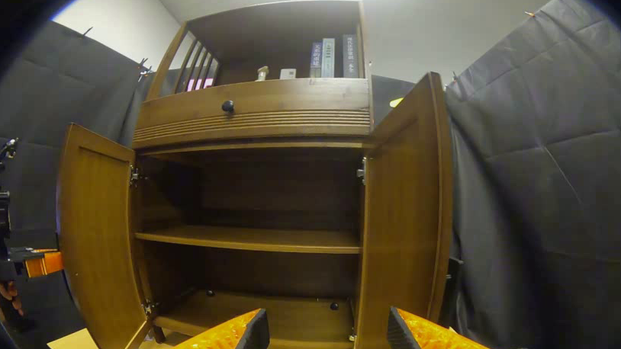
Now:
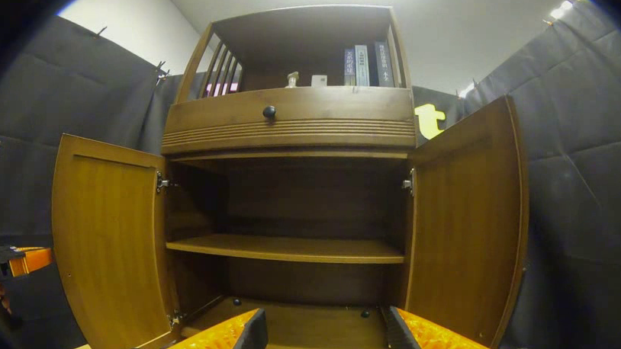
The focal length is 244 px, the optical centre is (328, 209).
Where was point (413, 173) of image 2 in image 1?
[364, 162]
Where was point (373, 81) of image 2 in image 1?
[337, 72]
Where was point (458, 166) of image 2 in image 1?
[396, 152]
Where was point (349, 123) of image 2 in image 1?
[304, 114]
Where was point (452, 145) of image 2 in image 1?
[391, 130]
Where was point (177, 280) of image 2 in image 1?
[149, 270]
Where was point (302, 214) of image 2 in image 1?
[271, 205]
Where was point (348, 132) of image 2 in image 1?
[302, 123]
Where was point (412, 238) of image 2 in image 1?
[364, 228]
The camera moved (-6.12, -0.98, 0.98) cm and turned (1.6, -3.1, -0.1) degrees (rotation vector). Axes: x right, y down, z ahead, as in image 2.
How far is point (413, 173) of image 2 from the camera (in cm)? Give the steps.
Same point in image 1: (364, 162)
Lens distortion: too large to triangulate
Depth ≈ 41.8 cm
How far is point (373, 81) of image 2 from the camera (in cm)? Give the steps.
Same point in image 1: (337, 72)
Lens distortion: too large to triangulate
Depth ≈ 57.7 cm
